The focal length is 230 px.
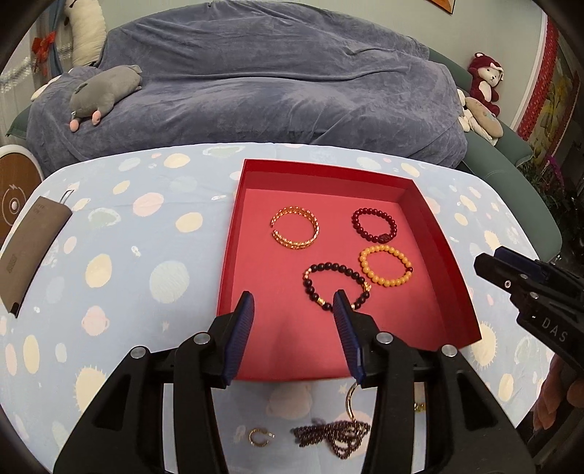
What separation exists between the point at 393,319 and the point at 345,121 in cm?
77.3

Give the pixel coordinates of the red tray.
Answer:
[234,233]

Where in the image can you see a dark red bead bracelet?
[374, 229]

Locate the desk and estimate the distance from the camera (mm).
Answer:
[120,233], 227 mm

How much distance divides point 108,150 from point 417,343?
1.04m

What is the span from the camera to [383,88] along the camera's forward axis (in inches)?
36.23

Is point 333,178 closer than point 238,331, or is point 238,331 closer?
point 238,331

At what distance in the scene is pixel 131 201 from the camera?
0.26 m

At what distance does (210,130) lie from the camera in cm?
68.5

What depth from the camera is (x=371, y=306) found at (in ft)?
0.70

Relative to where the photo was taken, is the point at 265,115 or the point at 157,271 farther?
the point at 265,115

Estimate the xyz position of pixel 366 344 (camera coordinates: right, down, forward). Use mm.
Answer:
(28, 41, 75)

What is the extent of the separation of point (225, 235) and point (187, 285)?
0.240ft

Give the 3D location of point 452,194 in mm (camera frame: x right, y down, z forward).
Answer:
(345, -91, 390)

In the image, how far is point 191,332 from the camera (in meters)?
0.18

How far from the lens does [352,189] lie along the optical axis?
0.31 m

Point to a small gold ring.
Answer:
(258, 436)

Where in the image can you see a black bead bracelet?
(336, 288)

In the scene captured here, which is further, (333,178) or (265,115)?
(265,115)

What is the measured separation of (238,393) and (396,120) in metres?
1.04

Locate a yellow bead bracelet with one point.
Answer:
(386, 265)

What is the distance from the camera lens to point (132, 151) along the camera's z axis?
0.64 meters

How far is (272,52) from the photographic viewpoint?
0.84m
